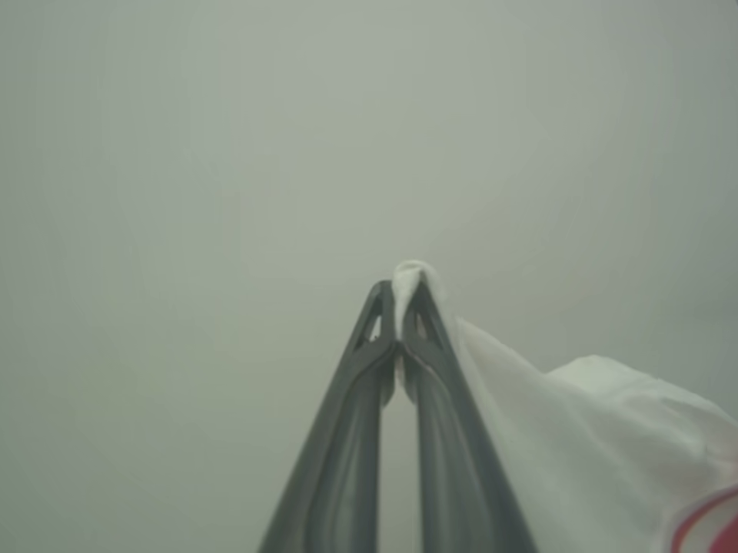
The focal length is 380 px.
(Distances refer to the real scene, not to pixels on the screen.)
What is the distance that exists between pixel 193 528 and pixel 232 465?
0.091m

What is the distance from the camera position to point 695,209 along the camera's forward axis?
0.478m

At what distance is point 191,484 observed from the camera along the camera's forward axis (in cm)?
48.2

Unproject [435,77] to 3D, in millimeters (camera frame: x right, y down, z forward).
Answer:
(85, -254, 462)

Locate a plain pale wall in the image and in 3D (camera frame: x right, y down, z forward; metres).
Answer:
(227, 153), at (-0.172, -0.152, 0.475)

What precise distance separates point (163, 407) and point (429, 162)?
445 mm

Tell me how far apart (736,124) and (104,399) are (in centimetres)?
95.3

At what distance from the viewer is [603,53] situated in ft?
1.604

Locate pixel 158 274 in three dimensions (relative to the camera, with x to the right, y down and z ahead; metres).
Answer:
(-0.256, -0.003, 0.488)

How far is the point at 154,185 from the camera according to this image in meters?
0.489

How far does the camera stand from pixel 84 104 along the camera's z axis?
0.510 meters

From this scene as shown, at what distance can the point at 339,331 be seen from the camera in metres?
0.473

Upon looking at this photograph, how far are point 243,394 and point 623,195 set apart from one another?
56.8 centimetres

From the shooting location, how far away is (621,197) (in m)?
0.482

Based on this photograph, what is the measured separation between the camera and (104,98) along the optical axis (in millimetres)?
506
